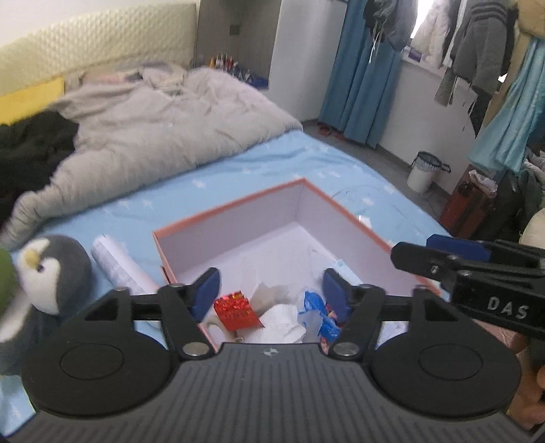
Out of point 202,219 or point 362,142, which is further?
point 362,142

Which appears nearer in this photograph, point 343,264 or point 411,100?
point 343,264

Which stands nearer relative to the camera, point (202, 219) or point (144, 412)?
point (144, 412)

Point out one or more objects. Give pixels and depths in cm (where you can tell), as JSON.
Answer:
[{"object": "grey penguin plush", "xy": [50, 273]}, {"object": "orange-rimmed box", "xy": [231, 213], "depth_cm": 43.4}, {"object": "bin", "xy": [424, 170], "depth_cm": 174.0}, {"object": "grey duvet", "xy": [153, 130], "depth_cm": 60.9}, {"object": "blue wrapper", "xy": [315, 311], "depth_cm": 36.0}, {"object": "white spray can", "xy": [119, 265], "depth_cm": 36.7}]

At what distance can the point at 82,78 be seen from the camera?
1.120 m

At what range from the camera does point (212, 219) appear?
0.413 meters

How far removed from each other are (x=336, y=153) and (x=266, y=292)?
610 millimetres

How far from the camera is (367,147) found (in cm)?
225.6

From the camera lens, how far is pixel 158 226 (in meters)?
0.505

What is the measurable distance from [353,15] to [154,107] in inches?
75.89

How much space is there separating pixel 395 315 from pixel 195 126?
0.752 meters

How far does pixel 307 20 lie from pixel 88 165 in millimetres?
1836

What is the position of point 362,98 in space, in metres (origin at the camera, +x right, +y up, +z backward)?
(0.777, 0.993, -1.953)

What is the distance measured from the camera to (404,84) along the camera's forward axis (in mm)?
1770

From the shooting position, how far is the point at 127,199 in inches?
21.48

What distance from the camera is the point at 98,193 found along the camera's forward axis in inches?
19.32

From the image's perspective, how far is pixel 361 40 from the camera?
171.3cm

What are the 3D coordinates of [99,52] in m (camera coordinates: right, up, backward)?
(-1.126, 1.048, -1.125)
